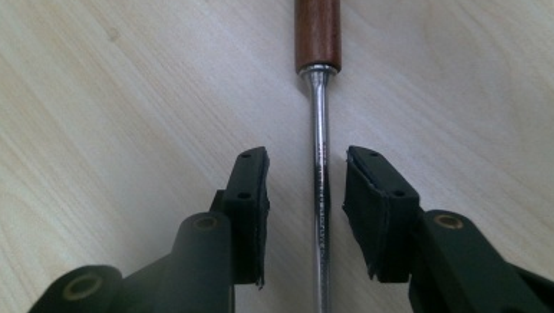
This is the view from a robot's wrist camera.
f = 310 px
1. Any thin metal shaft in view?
Yes.
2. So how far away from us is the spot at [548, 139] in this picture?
0.112m.
